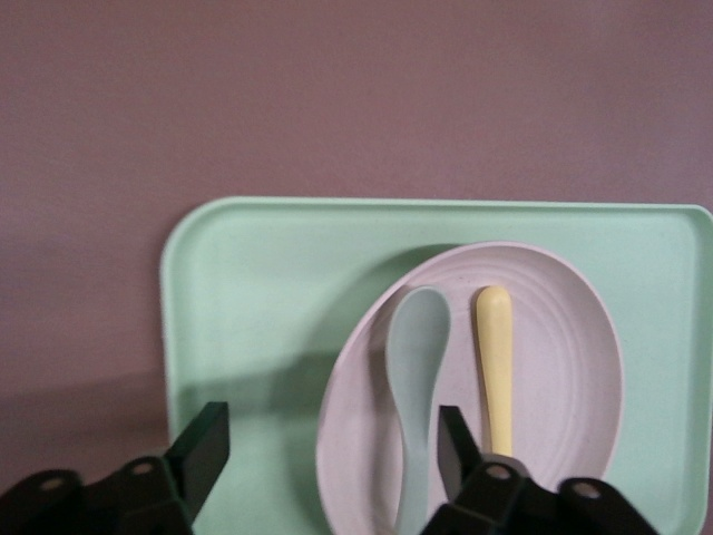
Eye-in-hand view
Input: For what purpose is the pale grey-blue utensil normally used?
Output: Eating or serving food
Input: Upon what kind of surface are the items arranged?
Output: The items are arranged on a plain, brownish-mauve surface.
Input: Quick one: depth of the plate at pixel (x=557, y=358) in metres? No need to be exact.
Output: 0.26
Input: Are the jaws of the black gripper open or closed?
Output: Open
Input: Is the separation between the spoon at pixel (x=413, y=367) and the tool tip below 0.029m?
Output: No.
